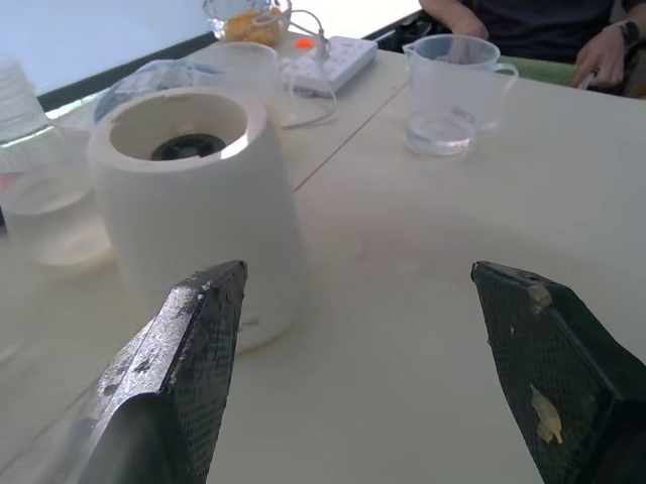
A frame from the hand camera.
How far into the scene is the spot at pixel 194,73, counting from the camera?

From where the picture was taken, the spot at pixel 194,73 is about 16.0 inches away.

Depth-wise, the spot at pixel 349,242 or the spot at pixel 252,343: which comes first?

Between the spot at pixel 349,242 and the spot at pixel 252,343, the one more in the foreground is the spot at pixel 252,343.

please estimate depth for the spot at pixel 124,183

The camera's distance to the spot at pixel 124,183 comes out to 8.2 inches.

